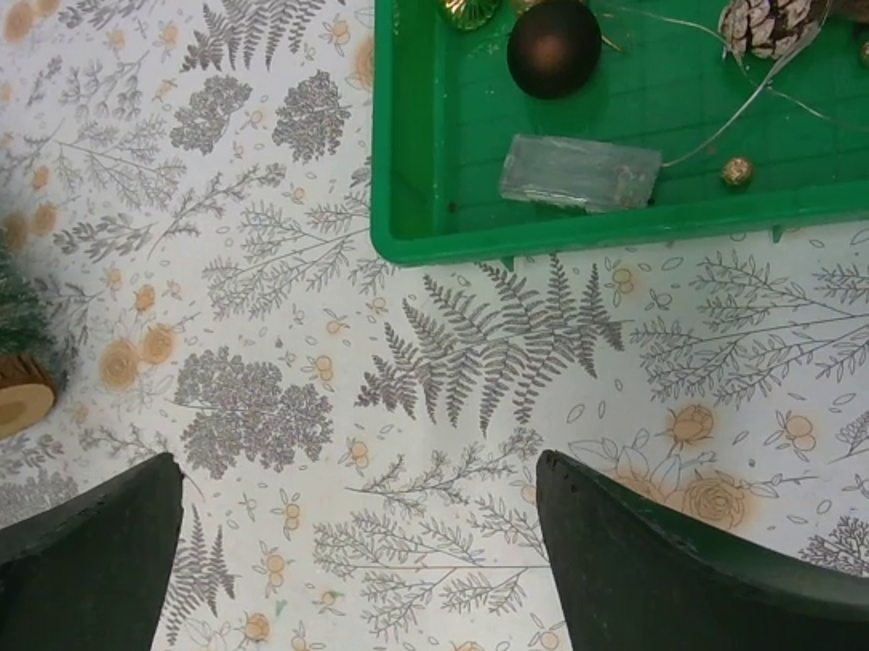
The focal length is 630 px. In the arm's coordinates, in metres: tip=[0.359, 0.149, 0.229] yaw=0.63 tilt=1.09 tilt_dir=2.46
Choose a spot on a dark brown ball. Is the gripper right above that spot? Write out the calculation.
Dark brown ball: at (554, 45)
Where the gripper would land: (538, 480)
Error right in the picture ≈ 0.031 m
Error up in the picture ≈ 0.216 m
Picture right, in the arm's axes = (cos(yaw), sin(yaw)) = (cos(0.63), sin(0.63)) = (0.808, 0.589)
Picture up, in the arm's axes = (-sin(yaw), cos(yaw)) = (-0.589, 0.808)
Move = error right * picture right + error up * picture up = 0.031 * (0.808, 0.589) + 0.216 * (-0.589, 0.808) = (-0.102, 0.193) m
Goal = tip + move = (0.359, 0.149) + (-0.102, 0.193) = (0.257, 0.342) m
Length of the move = sqrt((-0.102)^2 + 0.193^2) = 0.218 m
Lined up (within 0.02 m)? 0.218 >= 0.02, so no
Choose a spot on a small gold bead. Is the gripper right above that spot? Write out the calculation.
Small gold bead: at (736, 170)
Where the gripper would land: (538, 480)
Error right in the picture ≈ 0.107 m
Error up in the picture ≈ 0.146 m
Picture right, in the arm's axes = (cos(yaw), sin(yaw)) = (cos(0.63), sin(0.63)) = (0.808, 0.589)
Picture up, in the arm's axes = (-sin(yaw), cos(yaw)) = (-0.589, 0.808)
Move = error right * picture right + error up * picture up = 0.107 * (0.808, 0.589) + 0.146 * (-0.589, 0.808) = (0.000, 0.181) m
Goal = tip + move = (0.359, 0.149) + (0.000, 0.181) = (0.359, 0.330) m
Length of the move = sqrt(0.000^2 + 0.181^2) = 0.181 m
Lined up (within 0.02 m)? 0.181 >= 0.02, so no
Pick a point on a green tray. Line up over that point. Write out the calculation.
Green tray: at (389, 176)
Where the gripper would land: (538, 480)
Error right in the picture ≈ -0.053 m
Error up in the picture ≈ 0.156 m
Picture right, in the arm's axes = (cos(yaw), sin(yaw)) = (cos(0.63), sin(0.63)) = (0.808, 0.589)
Picture up, in the arm's axes = (-sin(yaw), cos(yaw)) = (-0.589, 0.808)
Move = error right * picture right + error up * picture up = -0.053 * (0.808, 0.589) + 0.156 * (-0.589, 0.808) = (-0.135, 0.095) m
Goal = tip + move = (0.359, 0.149) + (-0.135, 0.095) = (0.224, 0.244) m
Length of the move = sqrt((-0.135)^2 + 0.095^2) = 0.165 m
Lined up before moving (within 0.02 m)? 0.165 >= 0.02, so no
